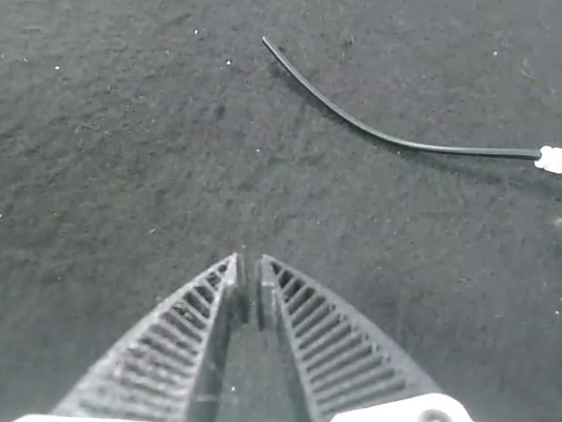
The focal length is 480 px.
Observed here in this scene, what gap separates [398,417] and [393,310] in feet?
0.340

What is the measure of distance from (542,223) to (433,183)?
0.044 meters

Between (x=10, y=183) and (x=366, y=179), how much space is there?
0.143 m

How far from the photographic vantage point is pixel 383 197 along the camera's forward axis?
192mm

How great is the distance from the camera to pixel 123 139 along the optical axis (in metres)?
0.200

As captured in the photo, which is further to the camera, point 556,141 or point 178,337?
point 556,141

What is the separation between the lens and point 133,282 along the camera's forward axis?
0.594 feet

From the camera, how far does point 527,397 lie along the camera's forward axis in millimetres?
166

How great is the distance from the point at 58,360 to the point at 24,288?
1.19 inches

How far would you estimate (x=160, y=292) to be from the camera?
0.589 ft

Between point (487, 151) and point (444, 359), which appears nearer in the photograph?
point (444, 359)

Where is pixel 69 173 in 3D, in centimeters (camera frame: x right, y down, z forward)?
(-8.6, -1.5, 19.5)

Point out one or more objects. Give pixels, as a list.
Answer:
- loose black wire (376,134)

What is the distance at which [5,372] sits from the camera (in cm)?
17.1

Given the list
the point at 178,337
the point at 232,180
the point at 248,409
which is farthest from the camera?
the point at 232,180

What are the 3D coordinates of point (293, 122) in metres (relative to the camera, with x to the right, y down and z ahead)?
(0.005, -0.037, 0.203)

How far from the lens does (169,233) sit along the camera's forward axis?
0.614 ft

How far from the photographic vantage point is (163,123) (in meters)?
0.203
